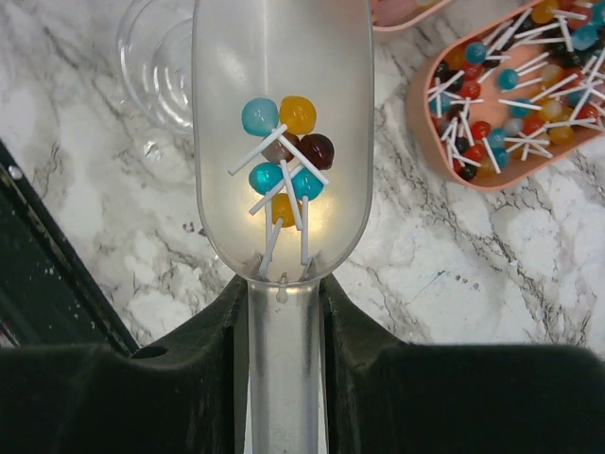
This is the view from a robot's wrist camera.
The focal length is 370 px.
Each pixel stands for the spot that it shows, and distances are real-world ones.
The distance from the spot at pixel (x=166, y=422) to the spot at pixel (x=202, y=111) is 8.4 centimeters.
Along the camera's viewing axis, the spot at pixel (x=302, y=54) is 10.8 centimeters out.
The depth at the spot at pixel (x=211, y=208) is 11.5 centimeters.
